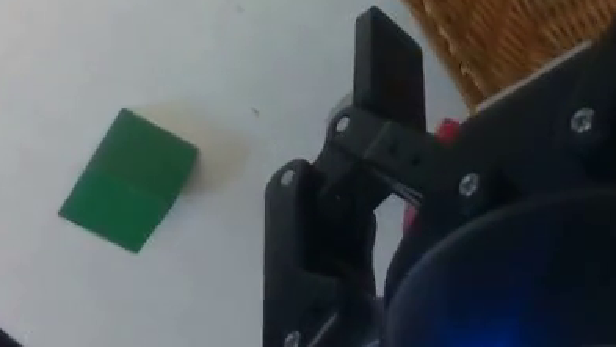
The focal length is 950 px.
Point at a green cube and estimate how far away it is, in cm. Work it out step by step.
Position in the image: (135, 175)
Edges: (100, 234), (162, 130)
Apparent span = √((162 - 100)² + (234 - 130)²) = 121 px
Physical span ≈ 6.6 cm
Depth = focal length × physical span / apparent span = 950 × 6.6 / 121 = 51.8 cm
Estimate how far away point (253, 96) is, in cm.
53.5
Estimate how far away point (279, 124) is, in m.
0.545
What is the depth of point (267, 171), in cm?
56.7
